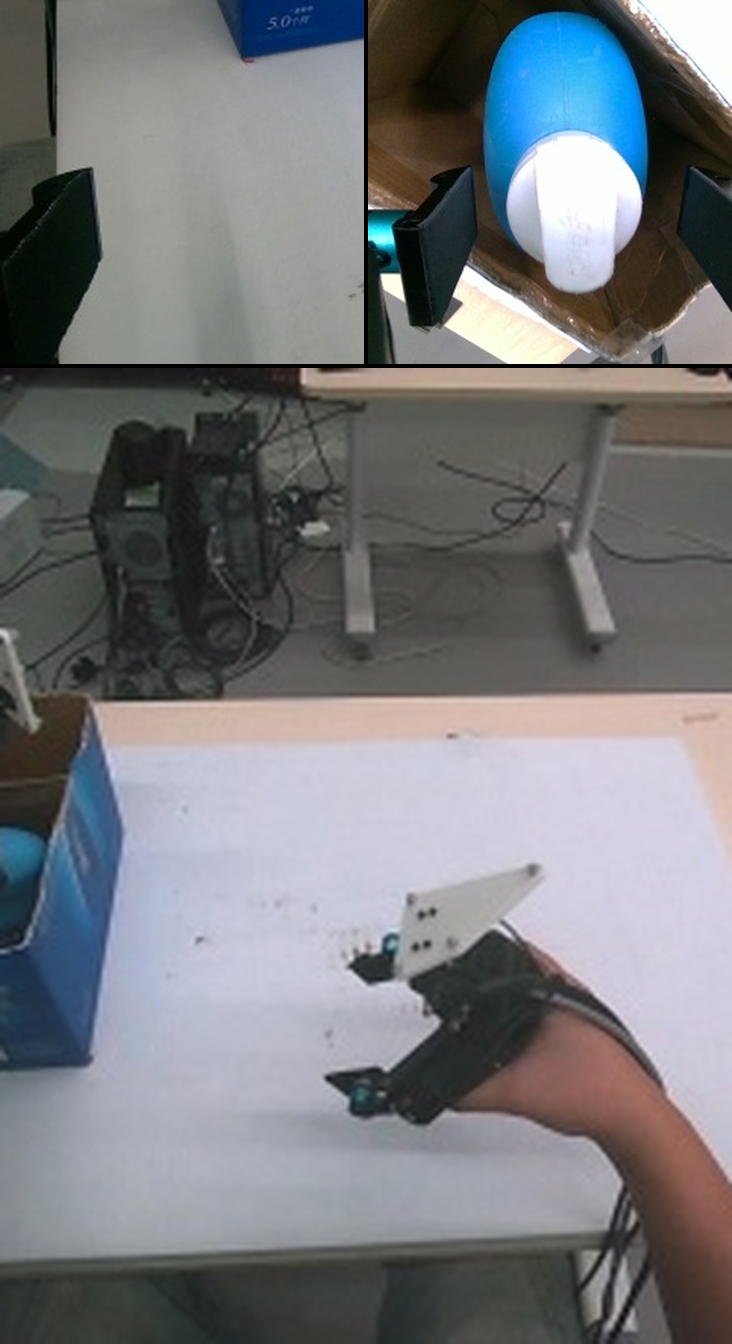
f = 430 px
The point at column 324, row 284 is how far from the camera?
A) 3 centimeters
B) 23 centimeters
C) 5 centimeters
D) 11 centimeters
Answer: B
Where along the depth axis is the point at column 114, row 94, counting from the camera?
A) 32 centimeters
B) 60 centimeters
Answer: A
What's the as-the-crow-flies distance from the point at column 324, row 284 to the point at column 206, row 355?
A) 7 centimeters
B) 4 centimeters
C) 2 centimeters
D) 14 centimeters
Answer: A
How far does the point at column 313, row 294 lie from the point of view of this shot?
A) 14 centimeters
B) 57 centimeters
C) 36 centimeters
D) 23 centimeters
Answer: D
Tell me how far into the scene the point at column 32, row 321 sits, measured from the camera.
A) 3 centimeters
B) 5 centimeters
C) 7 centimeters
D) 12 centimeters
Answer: C
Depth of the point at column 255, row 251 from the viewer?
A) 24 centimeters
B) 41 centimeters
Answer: A
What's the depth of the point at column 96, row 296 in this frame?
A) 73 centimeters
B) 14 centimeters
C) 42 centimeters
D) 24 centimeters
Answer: D
